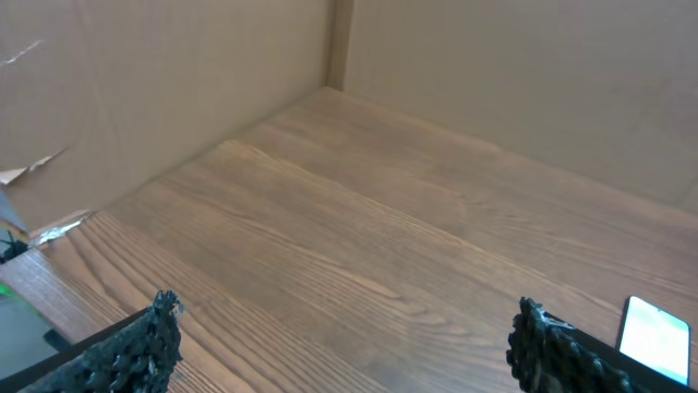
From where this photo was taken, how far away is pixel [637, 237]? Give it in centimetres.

I'd say 64.4 cm.

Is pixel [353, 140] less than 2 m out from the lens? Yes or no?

yes

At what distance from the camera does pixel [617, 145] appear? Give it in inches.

Around 29.0 in.

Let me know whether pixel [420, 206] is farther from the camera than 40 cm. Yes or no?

yes

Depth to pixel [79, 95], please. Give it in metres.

Estimated at 0.462 m.

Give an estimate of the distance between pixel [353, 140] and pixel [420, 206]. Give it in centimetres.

Best guess: 24.0 cm.

